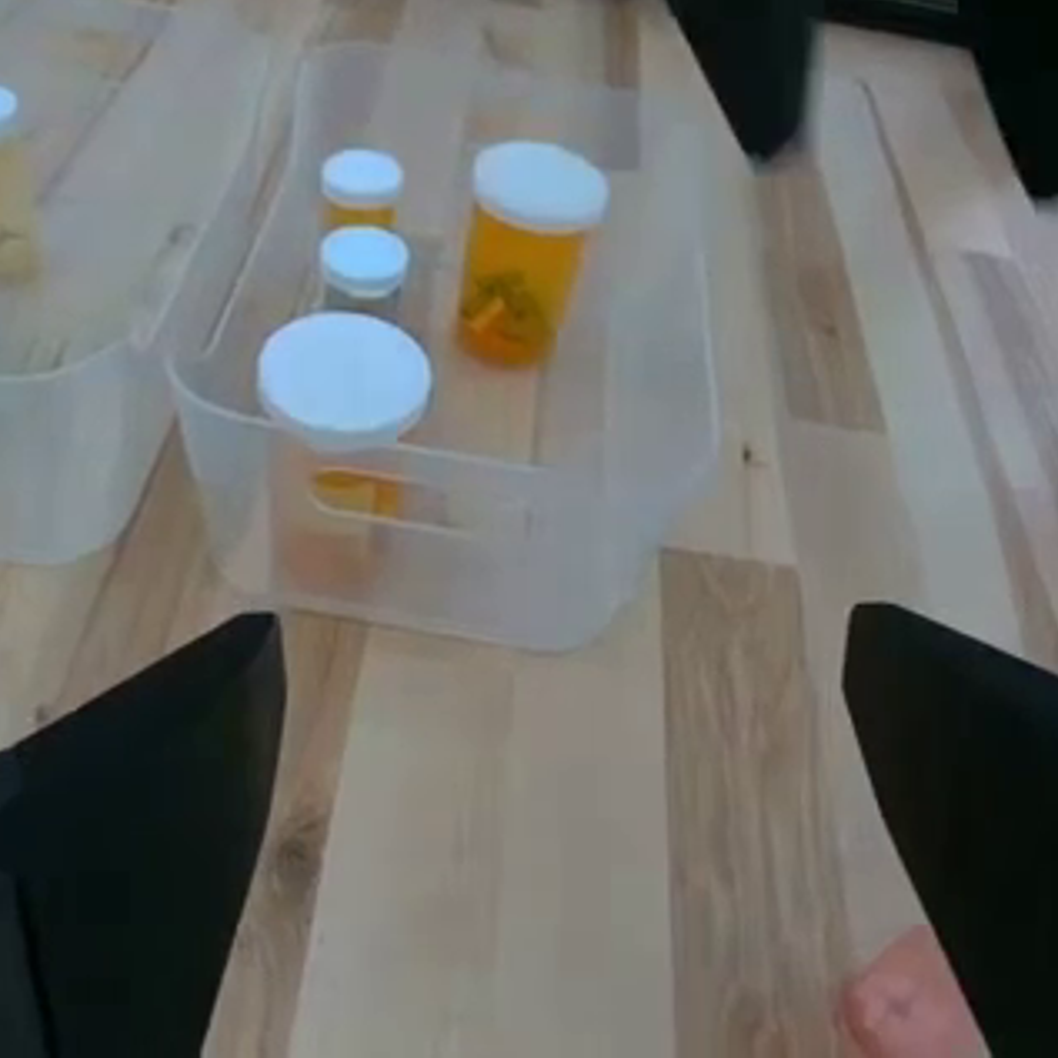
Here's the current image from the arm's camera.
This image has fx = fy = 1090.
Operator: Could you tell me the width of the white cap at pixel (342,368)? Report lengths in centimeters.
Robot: 4.4
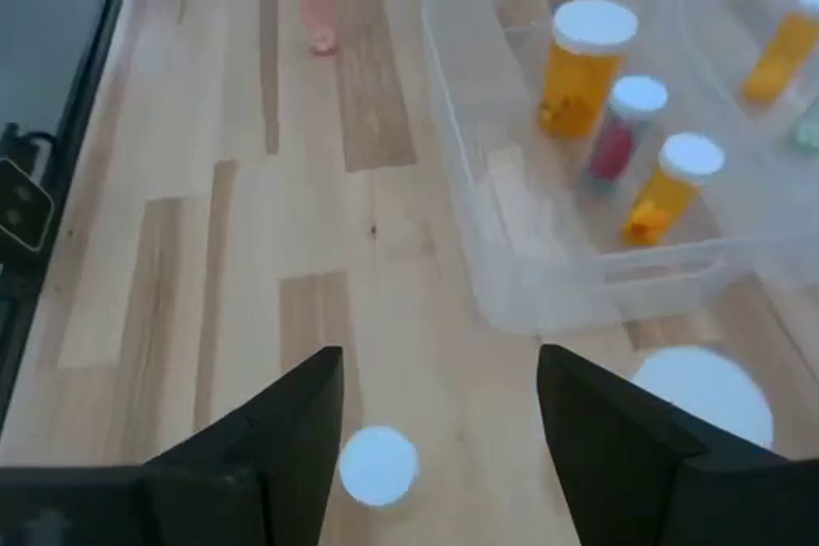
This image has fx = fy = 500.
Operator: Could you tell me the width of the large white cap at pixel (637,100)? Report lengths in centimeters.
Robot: 2.7
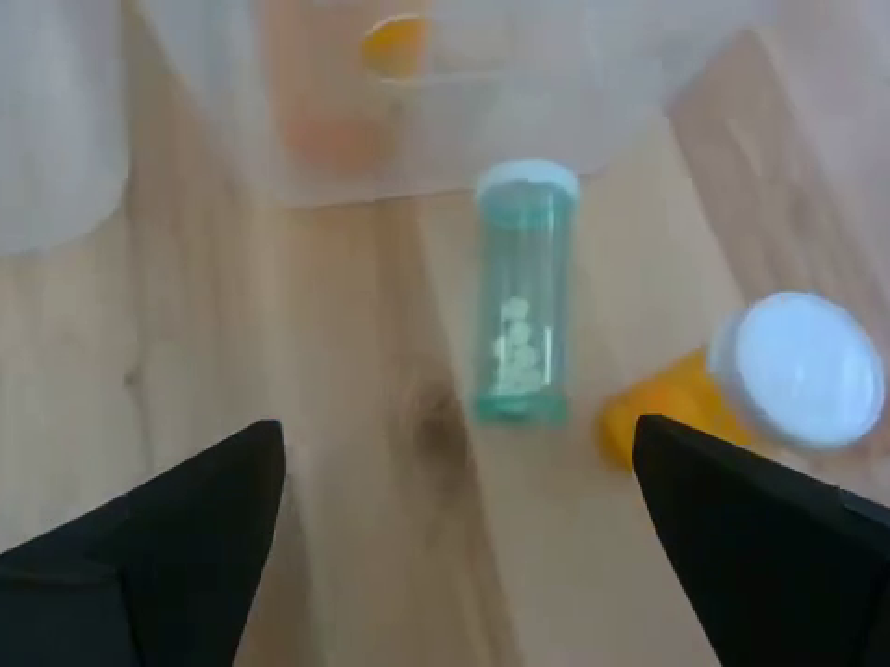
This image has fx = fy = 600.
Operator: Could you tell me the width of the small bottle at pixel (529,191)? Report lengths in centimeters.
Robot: 2.4
